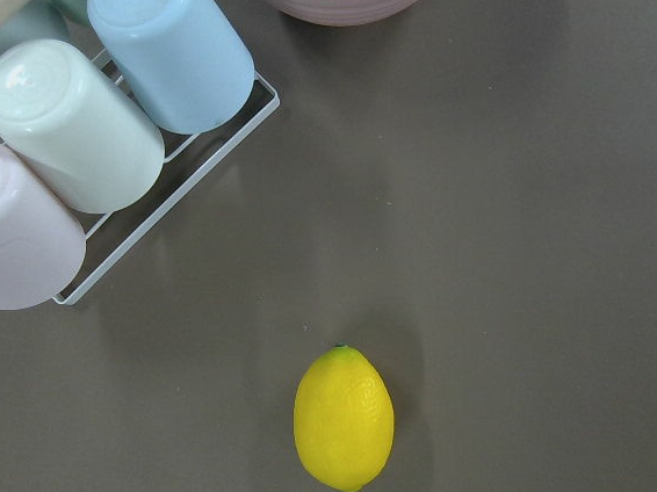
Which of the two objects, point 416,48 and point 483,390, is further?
point 416,48

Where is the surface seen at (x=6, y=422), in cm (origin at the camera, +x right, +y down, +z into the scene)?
(-24.0, 13.2, 39.9)

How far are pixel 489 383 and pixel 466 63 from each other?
24.1 centimetres

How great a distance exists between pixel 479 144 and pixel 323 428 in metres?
0.235

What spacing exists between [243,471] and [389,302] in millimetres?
159

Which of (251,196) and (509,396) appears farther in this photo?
(251,196)

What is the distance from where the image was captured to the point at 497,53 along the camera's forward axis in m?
0.418

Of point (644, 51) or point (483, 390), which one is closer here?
point (483, 390)

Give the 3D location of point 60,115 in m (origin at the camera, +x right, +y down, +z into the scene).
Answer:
(-0.132, -0.064, 0.263)

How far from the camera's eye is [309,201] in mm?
411

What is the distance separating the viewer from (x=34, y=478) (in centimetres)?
39.2

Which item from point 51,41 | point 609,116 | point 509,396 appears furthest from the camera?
point 609,116

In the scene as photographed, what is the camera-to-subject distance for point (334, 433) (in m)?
0.331

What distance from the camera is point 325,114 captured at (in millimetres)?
420

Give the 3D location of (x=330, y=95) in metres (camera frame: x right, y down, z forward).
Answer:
(0.001, -0.118, 0.422)

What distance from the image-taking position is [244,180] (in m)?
0.416

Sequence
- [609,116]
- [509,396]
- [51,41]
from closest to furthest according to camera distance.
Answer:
[51,41]
[509,396]
[609,116]

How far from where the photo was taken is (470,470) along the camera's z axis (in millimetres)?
375

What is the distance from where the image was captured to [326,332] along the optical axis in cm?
39.5

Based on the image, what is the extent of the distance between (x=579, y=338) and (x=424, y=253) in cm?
12.3

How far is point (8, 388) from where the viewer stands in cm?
40.3

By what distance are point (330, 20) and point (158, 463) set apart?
0.336 metres

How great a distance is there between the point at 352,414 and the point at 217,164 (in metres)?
0.214
